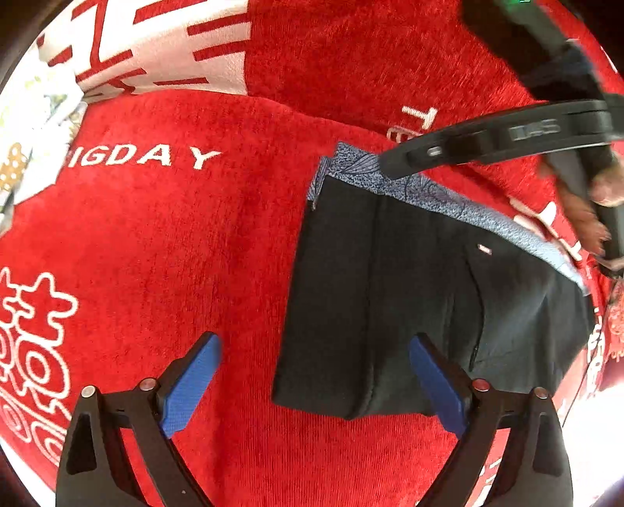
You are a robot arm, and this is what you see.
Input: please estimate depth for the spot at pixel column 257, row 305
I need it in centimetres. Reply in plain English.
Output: Relative to the camera, the spot at pixel column 257, row 305 sits at a depth of 15.2 centimetres.
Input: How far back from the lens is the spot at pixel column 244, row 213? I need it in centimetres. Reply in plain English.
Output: The range from the camera to the spot at pixel column 244, row 213 is 17.6 centimetres.
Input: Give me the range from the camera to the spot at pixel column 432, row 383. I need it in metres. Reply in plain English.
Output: The spot at pixel column 432, row 383 sits 0.084 metres from the camera.
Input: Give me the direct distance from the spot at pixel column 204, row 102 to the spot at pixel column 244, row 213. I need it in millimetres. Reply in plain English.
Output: Between the spot at pixel column 204, row 102 and the spot at pixel column 244, row 213, the distance is 152 millimetres.
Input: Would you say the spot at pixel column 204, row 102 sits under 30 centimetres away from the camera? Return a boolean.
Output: true
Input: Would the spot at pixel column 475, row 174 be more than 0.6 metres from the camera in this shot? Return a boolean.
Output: false
